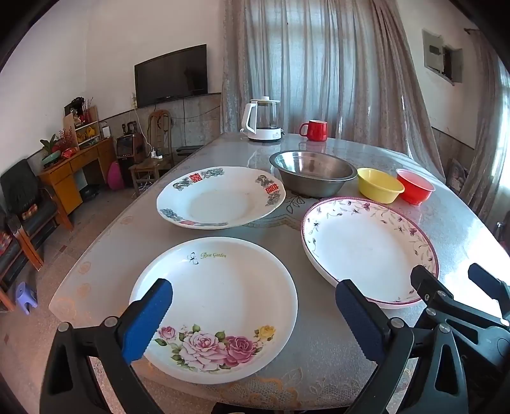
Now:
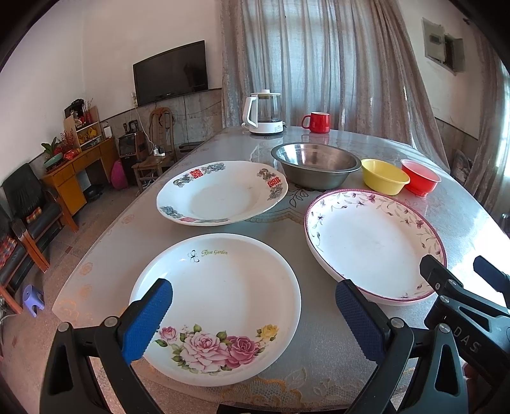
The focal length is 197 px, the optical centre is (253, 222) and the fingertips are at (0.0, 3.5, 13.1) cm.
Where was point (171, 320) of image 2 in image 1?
[170, 320]
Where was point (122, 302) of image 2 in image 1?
[122, 302]
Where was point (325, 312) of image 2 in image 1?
[320, 314]
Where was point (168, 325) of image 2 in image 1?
[167, 325]
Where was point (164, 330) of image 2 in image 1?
[163, 329]
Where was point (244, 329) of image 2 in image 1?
[241, 329]
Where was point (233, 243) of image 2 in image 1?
[232, 246]
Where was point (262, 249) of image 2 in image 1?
[260, 253]
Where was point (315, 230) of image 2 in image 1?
[311, 236]
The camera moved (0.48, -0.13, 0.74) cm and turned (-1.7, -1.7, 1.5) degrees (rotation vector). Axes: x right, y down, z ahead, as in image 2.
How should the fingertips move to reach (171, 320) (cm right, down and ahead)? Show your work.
Same point in image 1: (170, 320)
Lens distortion: too large to triangulate
Depth by eye ≈ 15.2 cm
Right of the camera ≈ -7.5 cm
Down from the camera ≈ 8.9 cm
From the fingertips = (right, down, depth) - fingertips = (-7.5, 8.9, 15.2) - (0.0, 3.5, 13.1) = (-7.5, 5.4, 2.1) cm
Between the fingers? no
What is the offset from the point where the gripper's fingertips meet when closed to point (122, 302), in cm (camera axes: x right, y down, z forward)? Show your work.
Same point in image 1: (122, 302)
Lens distortion: too large to triangulate
Depth by eye ≈ 16.9 cm
Right of the camera ≈ -14.6 cm
Down from the camera ≈ 8.9 cm
From the fingertips = (right, down, depth) - fingertips = (-14.6, 8.9, 16.9) - (0.0, 3.5, 13.1) = (-14.6, 5.4, 3.8) cm
Between the fingers? no
